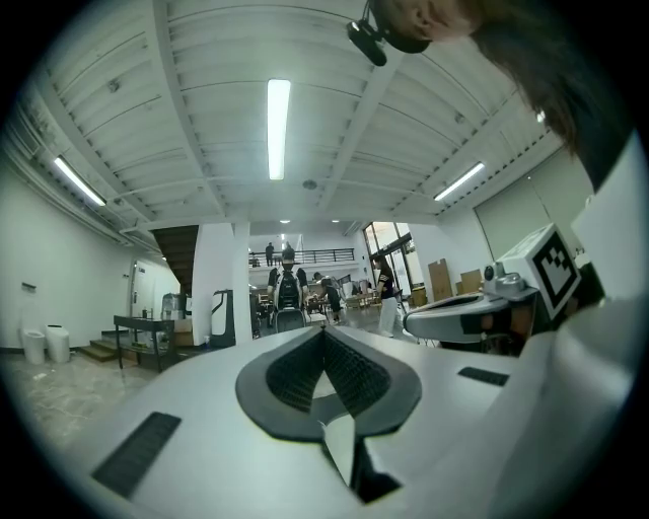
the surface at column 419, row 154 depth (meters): 1.859
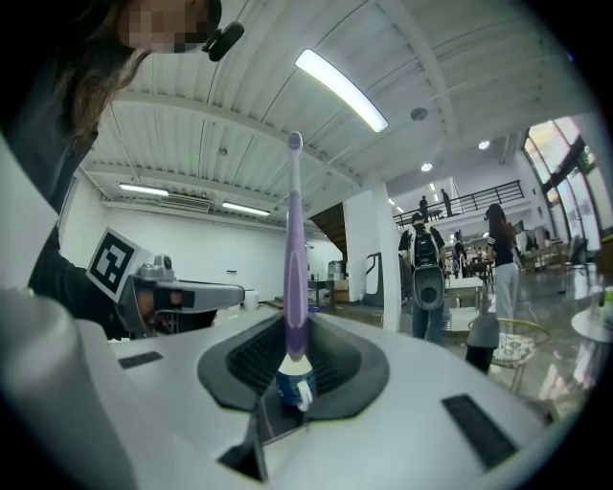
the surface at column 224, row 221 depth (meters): 3.814
